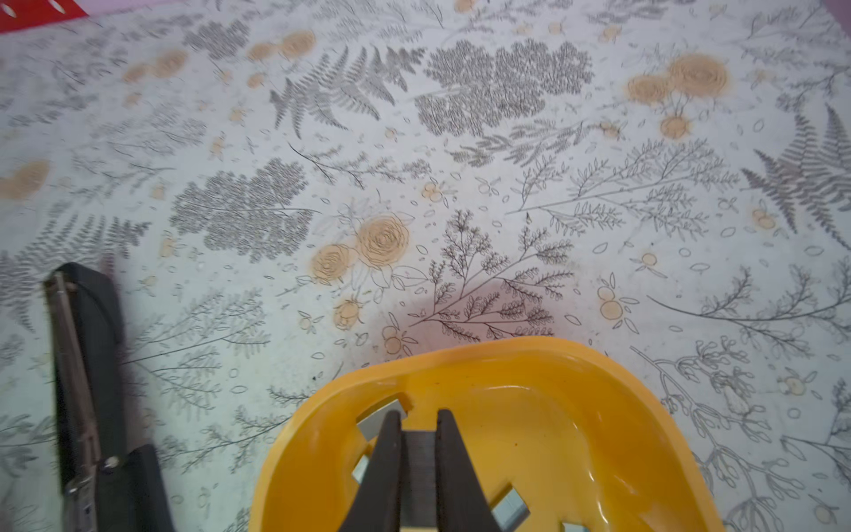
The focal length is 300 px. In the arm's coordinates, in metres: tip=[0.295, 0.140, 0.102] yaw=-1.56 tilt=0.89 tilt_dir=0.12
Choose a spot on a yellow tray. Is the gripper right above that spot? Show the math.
Yellow tray: at (568, 433)
Going straight down, the gripper lands at: (417, 428)
Offset right in the picture ~ 0.070 m
Offset up in the picture ~ -0.009 m
Picture right, in the arm's axes = (cos(yaw), sin(yaw)) = (cos(-1.56), sin(-1.56)) = (0.011, -1.000)
Picture up, in the arm's axes = (-sin(yaw), cos(yaw)) = (1.000, 0.011)
Move = offset right * picture right + offset up * picture up = 0.070 * (0.011, -1.000) + (-0.009) * (1.000, 0.011) = (-0.008, -0.070) m
New position = tip + move = (0.295, 0.140) + (-0.008, -0.070) = (0.287, 0.070) m
Distance to move = sqrt((-0.008)**2 + (-0.070)**2) = 0.070 m
Lined up (within 0.02 m)? 0.070 >= 0.02, so no
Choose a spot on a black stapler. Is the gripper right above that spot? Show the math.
Black stapler: at (113, 490)
Going straight down, the gripper lands at: (417, 428)
Offset right in the picture ~ -0.180 m
Offset up in the picture ~ -0.034 m
Picture right, in the arm's axes = (cos(yaw), sin(yaw)) = (cos(-1.56), sin(-1.56)) = (0.011, -1.000)
Picture up, in the arm's axes = (-sin(yaw), cos(yaw)) = (1.000, 0.011)
Move = offset right * picture right + offset up * picture up = -0.180 * (0.011, -1.000) + (-0.034) * (1.000, 0.011) = (-0.036, 0.180) m
New position = tip + move = (0.295, 0.140) + (-0.036, 0.180) = (0.259, 0.320) m
Distance to move = sqrt((-0.036)**2 + 0.180**2) = 0.184 m
Lined up (within 0.02 m)? 0.184 >= 0.02, so no
